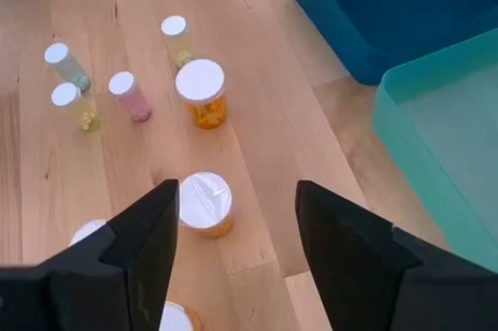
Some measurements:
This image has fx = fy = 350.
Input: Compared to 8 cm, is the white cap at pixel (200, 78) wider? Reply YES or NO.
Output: NO
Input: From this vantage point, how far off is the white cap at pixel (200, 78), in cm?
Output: around 32.2 cm
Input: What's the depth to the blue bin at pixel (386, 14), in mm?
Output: around 402 mm
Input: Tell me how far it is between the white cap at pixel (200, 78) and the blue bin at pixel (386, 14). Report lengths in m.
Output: around 0.245 m
